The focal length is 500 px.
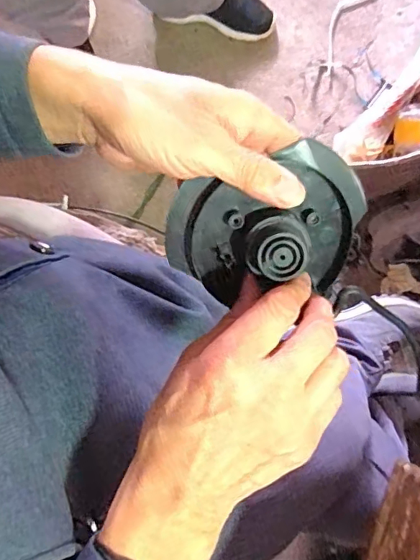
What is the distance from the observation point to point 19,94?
0.895 feet

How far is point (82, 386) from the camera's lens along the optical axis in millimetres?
349

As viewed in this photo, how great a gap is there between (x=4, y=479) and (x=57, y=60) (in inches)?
8.07

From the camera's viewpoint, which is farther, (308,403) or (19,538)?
(308,403)

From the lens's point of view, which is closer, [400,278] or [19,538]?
[19,538]

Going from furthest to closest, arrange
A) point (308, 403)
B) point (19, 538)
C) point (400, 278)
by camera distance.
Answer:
point (400, 278), point (308, 403), point (19, 538)

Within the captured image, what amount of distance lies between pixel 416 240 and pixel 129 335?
665mm

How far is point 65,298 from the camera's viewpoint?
1.258 ft

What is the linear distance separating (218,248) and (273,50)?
0.916 m

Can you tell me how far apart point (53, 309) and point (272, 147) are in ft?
0.637

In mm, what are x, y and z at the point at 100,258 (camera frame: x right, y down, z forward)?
(-105, -24, 499)

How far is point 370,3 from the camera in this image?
104.0 centimetres

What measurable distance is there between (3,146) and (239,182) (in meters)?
0.149

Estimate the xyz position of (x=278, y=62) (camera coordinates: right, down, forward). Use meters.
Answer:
(0.157, -0.494, 1.070)

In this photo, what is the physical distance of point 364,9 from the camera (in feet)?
3.402

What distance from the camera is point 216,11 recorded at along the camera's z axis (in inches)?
39.58

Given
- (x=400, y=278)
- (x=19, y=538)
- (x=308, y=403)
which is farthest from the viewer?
(x=400, y=278)

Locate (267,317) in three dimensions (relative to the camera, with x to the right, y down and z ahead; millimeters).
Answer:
(32, 19, 265)

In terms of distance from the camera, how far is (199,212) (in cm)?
30.1

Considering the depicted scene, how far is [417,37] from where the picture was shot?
101.5 centimetres

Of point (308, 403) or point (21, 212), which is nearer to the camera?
point (308, 403)

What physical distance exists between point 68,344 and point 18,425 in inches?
4.08

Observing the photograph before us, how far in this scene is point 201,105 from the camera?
0.256 meters
